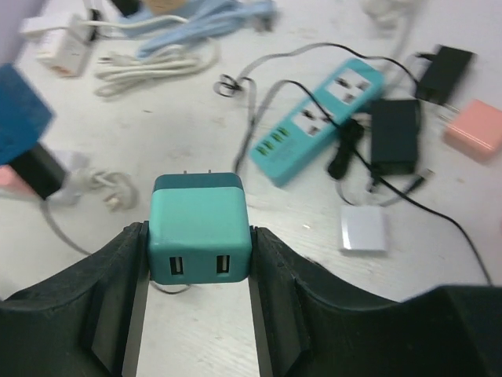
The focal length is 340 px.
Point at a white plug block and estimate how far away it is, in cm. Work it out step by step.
Pixel: (363, 219)
Edge pixels: (363, 206), (363, 253)
Apparent span = 253 - 206 = 47 px
Physical span ≈ 4.4 cm
Depth = focal length · physical span / apparent span = 340 · 4.4 / 47 = 31.8 cm
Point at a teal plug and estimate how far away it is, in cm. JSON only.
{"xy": [199, 247], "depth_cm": 12.6}
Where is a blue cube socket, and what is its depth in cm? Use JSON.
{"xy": [8, 114], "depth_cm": 25.6}
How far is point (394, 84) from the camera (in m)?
0.372
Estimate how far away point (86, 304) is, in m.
0.068
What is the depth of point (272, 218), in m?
0.384
